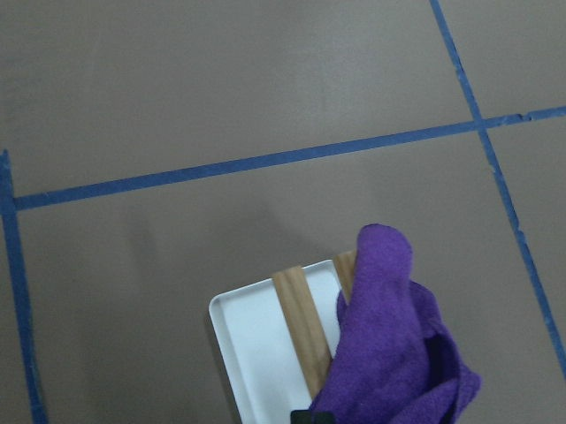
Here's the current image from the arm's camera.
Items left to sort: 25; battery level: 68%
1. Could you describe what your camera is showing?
A crumpled purple cloth lies over a white tray-like object with light brown strips across it, on a grey surface marked with blue lines.
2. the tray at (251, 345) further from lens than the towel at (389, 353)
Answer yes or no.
Yes.
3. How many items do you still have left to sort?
25 items
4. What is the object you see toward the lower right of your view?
It is a crumpled purple cloth.
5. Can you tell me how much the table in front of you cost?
No, I can't tell its price.
